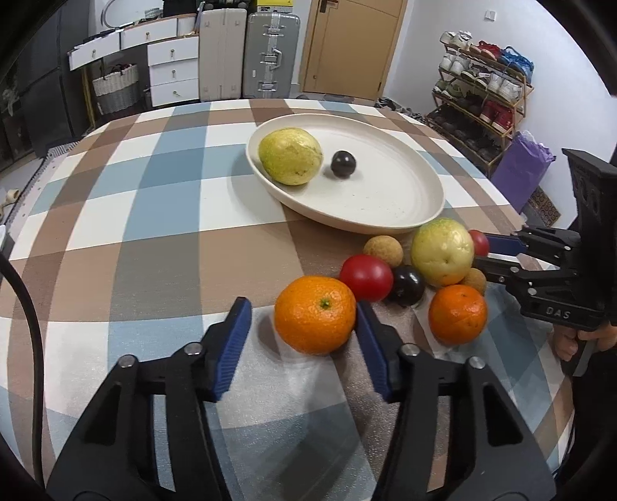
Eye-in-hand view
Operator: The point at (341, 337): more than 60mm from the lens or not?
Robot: yes
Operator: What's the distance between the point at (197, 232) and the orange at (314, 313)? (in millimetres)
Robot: ~107mm
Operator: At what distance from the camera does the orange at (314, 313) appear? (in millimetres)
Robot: ~101mm
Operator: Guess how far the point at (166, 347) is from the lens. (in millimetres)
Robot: ~106mm
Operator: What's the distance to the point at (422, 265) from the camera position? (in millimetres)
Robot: ~140mm
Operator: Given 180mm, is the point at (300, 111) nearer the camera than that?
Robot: no
